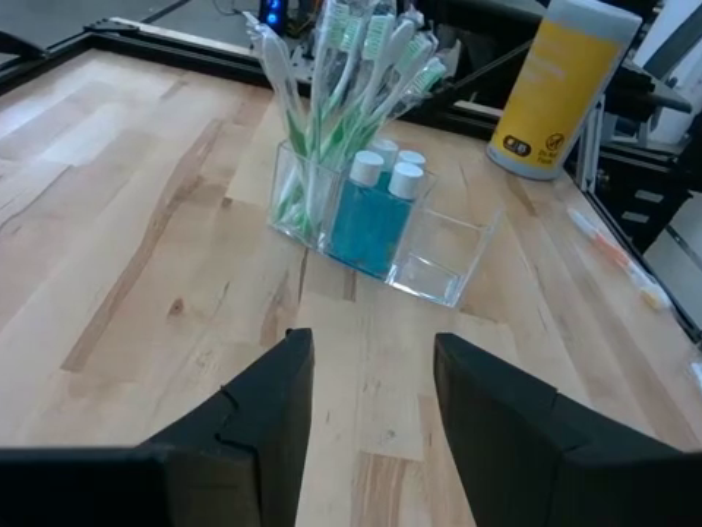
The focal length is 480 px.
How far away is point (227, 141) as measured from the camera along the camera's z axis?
424 mm

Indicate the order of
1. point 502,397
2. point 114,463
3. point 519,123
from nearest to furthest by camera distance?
point 114,463
point 502,397
point 519,123

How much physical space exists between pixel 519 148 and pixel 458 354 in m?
0.56

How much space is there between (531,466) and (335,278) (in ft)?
0.88

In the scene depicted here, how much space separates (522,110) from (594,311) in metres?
0.30

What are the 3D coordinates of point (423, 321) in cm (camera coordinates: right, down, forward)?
(4.8, 3.9, 32.2)

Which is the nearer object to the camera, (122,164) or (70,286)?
(70,286)

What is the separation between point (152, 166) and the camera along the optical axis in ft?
1.23

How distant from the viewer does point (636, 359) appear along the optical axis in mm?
343

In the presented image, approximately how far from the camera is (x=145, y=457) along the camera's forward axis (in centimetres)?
3.5

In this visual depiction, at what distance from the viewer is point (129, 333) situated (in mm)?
263

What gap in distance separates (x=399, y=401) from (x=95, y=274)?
0.20 metres

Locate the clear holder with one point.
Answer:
(372, 236)

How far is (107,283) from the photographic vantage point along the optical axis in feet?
0.93

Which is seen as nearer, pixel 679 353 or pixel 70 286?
pixel 70 286

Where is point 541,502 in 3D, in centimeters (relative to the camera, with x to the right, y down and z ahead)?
(2.5, 3.2, 6.3)

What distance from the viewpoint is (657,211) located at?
90.3 cm

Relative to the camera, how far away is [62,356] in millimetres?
243
